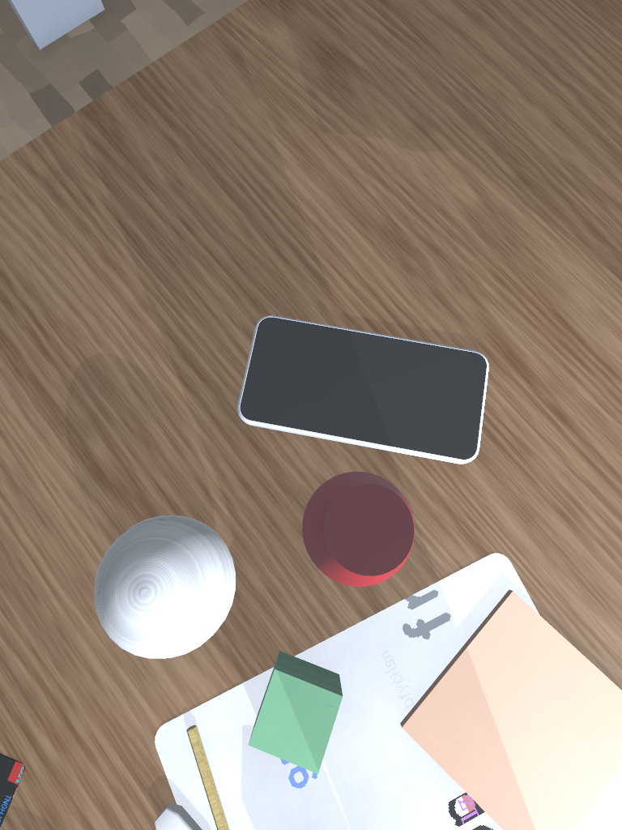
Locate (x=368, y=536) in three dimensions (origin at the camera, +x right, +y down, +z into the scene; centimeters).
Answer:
(1.9, 4.0, 16.3)

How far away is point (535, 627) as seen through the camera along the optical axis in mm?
278

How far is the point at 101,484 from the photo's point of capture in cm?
30.3

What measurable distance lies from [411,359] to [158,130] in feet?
0.82

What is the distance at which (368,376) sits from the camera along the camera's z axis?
308mm

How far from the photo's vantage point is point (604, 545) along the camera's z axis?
29.3cm

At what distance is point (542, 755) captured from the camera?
0.26 metres

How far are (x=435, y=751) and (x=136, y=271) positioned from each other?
1.122 ft

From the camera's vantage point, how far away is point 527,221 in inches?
13.37

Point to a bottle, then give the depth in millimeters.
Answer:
(358, 528), 164 millimeters

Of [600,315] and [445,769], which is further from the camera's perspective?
[600,315]

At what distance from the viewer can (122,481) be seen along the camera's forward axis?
0.30 metres

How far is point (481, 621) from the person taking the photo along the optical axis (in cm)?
28.4

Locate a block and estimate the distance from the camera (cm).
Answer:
(297, 712), 24.2 cm

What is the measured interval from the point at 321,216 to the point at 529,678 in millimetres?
314

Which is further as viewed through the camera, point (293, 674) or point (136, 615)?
point (293, 674)

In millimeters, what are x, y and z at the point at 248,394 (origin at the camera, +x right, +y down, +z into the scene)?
(-39, -13, 306)

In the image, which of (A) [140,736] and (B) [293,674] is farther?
(A) [140,736]

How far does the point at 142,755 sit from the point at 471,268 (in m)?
0.36
